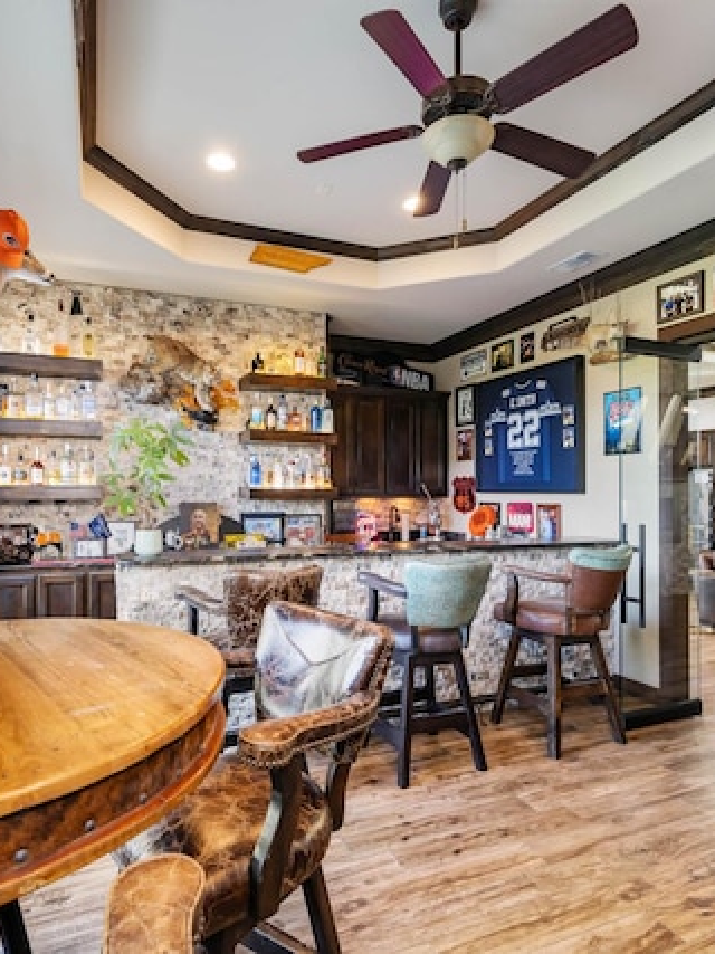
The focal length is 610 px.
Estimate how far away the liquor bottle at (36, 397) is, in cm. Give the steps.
Endpoints: (34, 376), (35, 418)
Physical span ~ 32.5 cm
Apparent span = sqrt((35 - 34)**2 + (418 - 376)**2) = 42 px
Distance = focal length * physical span / apparent span = 610 * 32.5 / 42 = 472.0 cm
